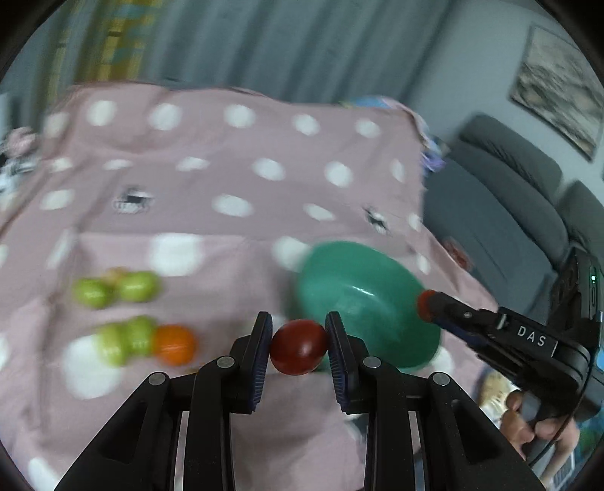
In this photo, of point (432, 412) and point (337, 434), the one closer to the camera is point (432, 412).
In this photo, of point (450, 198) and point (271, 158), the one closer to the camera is point (271, 158).
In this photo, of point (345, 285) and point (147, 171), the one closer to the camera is point (345, 285).
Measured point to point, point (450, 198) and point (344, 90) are 76.3 centimeters apart.
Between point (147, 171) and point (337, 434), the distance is 58.2 centimeters.
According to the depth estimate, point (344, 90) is 95.3 centimeters from the camera.
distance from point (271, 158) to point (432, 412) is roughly 62.2 centimeters
